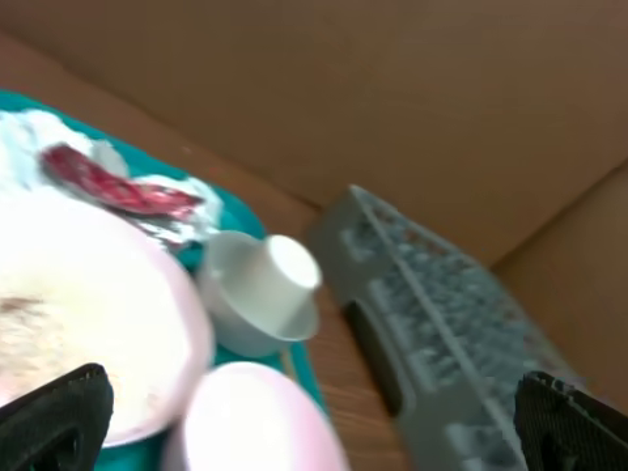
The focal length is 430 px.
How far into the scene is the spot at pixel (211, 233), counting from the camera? About 17.3in.
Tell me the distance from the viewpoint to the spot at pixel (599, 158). About 35.9in.
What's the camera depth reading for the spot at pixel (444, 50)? About 24.9in.
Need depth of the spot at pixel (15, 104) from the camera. About 14.2in.
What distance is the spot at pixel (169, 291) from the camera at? About 12.6in.
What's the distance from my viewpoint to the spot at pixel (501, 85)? About 27.9in.
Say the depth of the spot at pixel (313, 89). About 24.2in.
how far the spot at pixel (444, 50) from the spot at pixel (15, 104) About 21.7in.
